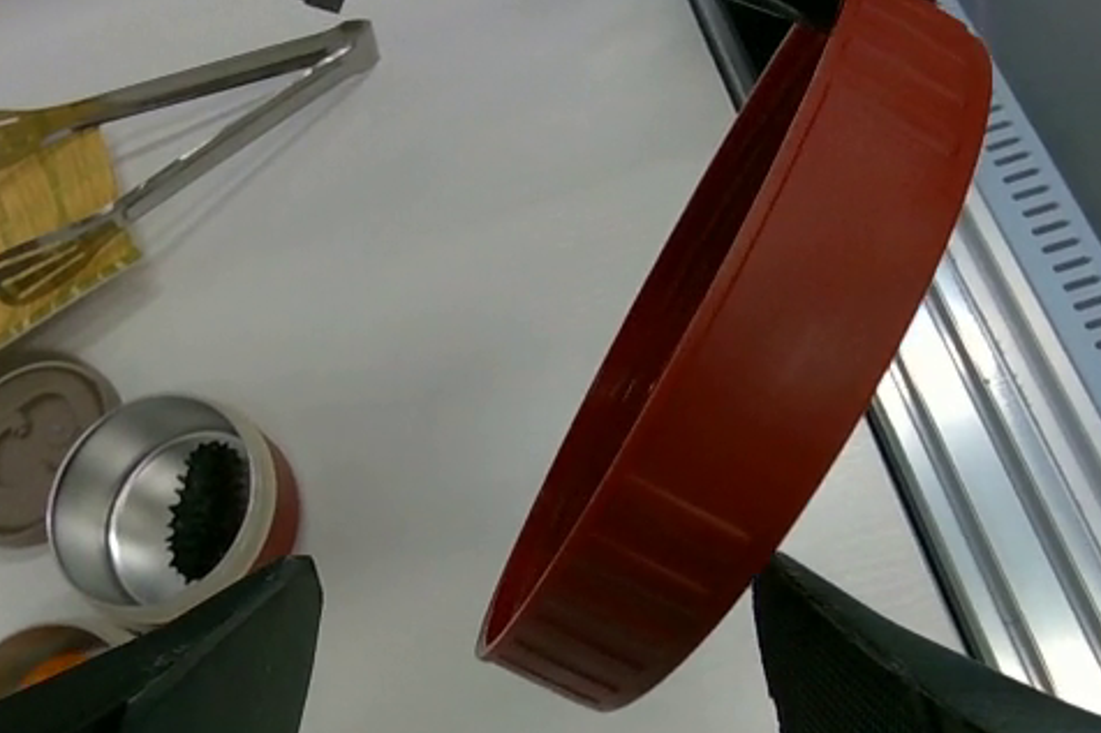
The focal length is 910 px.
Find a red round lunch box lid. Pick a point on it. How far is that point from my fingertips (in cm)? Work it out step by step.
Where the fingertips would meet: at (528, 580), depth ~ 14.9 cm
Red round lunch box lid: at (750, 357), depth ~ 9.1 cm
Forward = object depth - fingertip depth = 9.1 - 14.9 = -5.8 cm
Right of the fingertips ~ 2.2 cm
Down from the fingertips ~ -3.0 cm
Distance = sqrt(forward**2 + right**2 + down**2) = sqrt((-5.8)**2 + 2.2**2 + (-3.0)**2) = 6.9 cm
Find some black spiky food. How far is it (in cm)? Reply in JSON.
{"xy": [211, 507], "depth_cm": 45.6}
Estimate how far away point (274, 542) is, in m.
0.442
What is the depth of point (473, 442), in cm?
46.9
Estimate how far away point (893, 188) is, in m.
0.093
